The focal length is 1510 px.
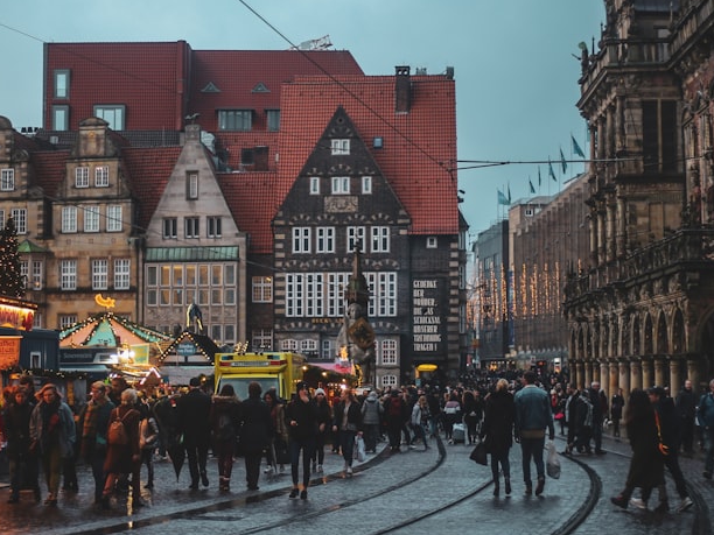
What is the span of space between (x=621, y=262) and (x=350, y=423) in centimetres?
3045

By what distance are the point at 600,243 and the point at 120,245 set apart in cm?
2230

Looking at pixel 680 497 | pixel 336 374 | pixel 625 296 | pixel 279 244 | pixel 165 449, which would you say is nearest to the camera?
pixel 680 497

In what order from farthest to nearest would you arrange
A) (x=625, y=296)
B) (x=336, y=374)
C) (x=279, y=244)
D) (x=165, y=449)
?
(x=279, y=244), (x=625, y=296), (x=336, y=374), (x=165, y=449)

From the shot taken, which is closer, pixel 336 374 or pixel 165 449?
pixel 165 449

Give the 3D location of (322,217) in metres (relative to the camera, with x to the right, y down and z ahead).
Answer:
(-1.68, -2.45, 73.77)

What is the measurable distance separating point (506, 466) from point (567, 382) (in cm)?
5653

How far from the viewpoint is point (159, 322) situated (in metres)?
71.1

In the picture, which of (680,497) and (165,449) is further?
(165,449)

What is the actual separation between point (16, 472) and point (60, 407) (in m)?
1.05

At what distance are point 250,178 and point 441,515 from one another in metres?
58.9

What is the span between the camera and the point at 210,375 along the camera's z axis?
123ft

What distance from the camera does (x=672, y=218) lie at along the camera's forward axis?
60489 millimetres

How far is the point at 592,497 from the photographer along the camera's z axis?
20.7 meters

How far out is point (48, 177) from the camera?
72.6 meters

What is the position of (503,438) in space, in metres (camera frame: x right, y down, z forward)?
(2.00, 2.35, 20.82)

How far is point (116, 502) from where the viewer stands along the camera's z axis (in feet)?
67.2

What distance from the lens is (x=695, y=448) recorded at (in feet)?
127

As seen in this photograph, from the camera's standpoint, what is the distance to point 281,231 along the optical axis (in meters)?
73.5

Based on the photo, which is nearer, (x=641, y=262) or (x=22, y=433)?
(x=22, y=433)

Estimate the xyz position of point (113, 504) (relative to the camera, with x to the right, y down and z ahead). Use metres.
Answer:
(-3.27, 3.18, 20.27)

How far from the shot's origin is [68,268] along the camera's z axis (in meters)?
71.8

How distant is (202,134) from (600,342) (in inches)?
985
